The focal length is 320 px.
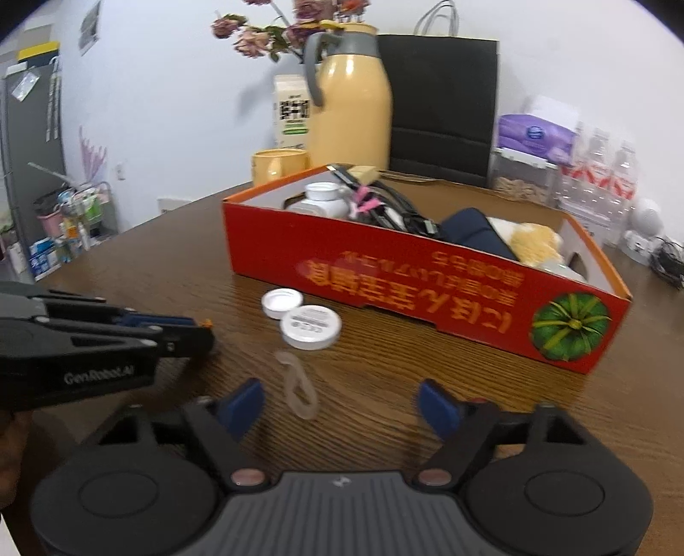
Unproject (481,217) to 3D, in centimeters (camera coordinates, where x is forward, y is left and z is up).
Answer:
(26.8, -12.9, 8.5)

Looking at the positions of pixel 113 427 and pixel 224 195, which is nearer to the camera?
pixel 113 427

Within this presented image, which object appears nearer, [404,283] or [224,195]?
[404,283]

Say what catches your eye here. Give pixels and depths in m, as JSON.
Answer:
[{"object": "red box", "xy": [410, 278], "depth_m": 0.210}]

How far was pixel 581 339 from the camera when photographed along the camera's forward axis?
0.573 ft

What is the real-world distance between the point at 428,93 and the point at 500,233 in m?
0.356

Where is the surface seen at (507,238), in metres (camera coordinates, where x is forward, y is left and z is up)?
(0.285, -0.165, 0.070)

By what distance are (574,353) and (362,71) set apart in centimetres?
46.5

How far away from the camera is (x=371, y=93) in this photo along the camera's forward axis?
0.405 meters

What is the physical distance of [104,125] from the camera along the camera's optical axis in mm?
1101

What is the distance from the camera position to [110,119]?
3.463 feet

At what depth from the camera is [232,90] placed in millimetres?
739

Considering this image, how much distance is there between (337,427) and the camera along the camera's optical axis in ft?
0.524

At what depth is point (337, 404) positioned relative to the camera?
0.172 metres

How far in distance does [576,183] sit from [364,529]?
659mm

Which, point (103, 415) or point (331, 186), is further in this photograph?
point (331, 186)

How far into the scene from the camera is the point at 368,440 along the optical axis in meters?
0.153

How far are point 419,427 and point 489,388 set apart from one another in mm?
57
